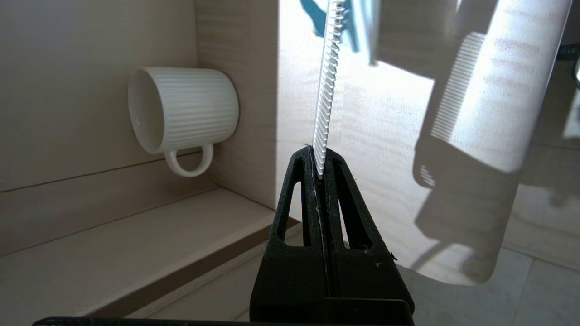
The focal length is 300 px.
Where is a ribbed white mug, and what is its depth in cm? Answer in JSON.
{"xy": [184, 107], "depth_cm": 30.1}
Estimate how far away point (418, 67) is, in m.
0.215
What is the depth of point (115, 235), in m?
0.291
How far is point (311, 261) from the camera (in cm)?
8.0
